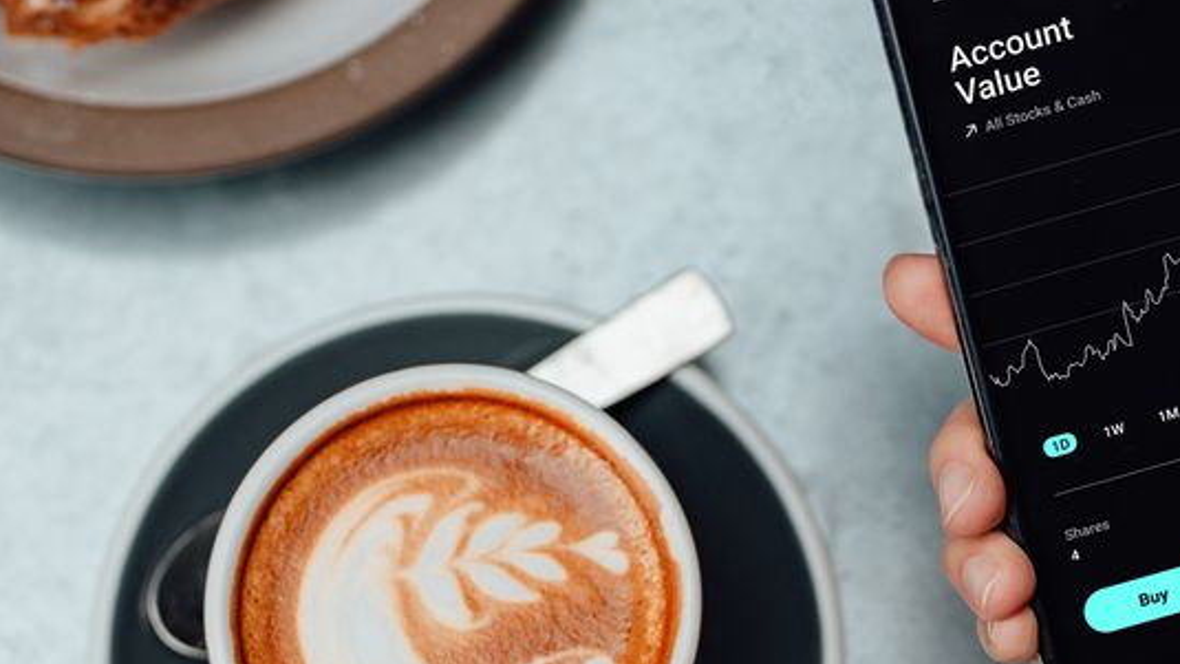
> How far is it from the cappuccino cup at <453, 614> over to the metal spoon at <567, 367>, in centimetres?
Looks like 5.6 cm.
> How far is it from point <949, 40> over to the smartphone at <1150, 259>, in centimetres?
Looks like 5.5 cm.
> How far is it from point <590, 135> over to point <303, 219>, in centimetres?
Looks like 6.5 cm.
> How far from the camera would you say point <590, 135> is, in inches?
19.6 in.
